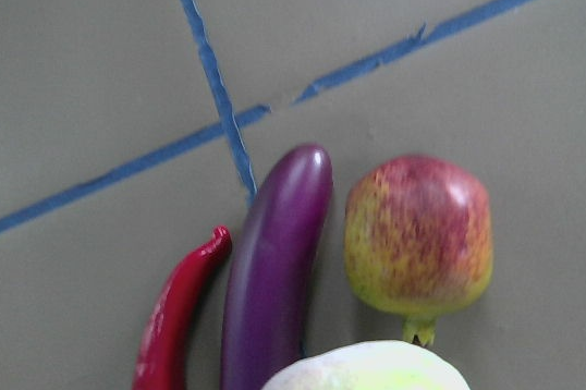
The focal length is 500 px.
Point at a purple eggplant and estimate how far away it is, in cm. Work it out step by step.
Location: (273, 255)
Edge pixels: (227, 285), (306, 301)
Size in the image = √((306 - 227)² + (301 - 285)²) = 81 px
Physical size ≈ 4.3 cm
Distance = focal length · physical size / size in the image = 500 · 4.3 / 81 = 26.5 cm
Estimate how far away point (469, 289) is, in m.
0.220
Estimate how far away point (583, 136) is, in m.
0.275
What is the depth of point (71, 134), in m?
0.348
